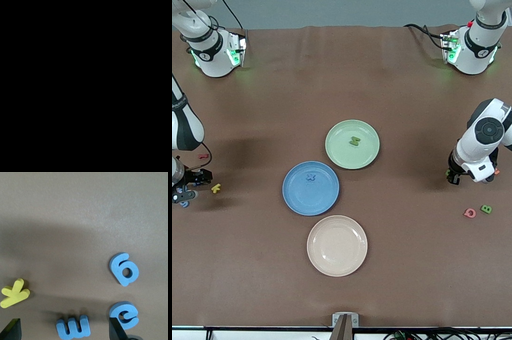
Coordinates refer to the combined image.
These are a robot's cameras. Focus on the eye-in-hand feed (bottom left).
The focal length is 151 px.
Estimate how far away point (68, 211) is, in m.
0.15
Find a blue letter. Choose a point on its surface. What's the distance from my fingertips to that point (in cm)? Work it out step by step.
Where the fingertips would meet: at (65, 321), depth ≈ 16.4 cm
Blue letter: at (73, 327), depth ≈ 17.0 cm
Forward = object depth - fingertip depth = 17.0 - 16.4 = 0.6 cm
Right of the fingertips ≈ 0.9 cm
Down from the fingertips ≈ 1.0 cm
Straight-line distance = √(forward² + right² + down²) = √(0.6² + 0.9² + 1.0²) = 1.5 cm
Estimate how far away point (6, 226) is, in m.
0.15
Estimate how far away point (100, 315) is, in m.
0.17
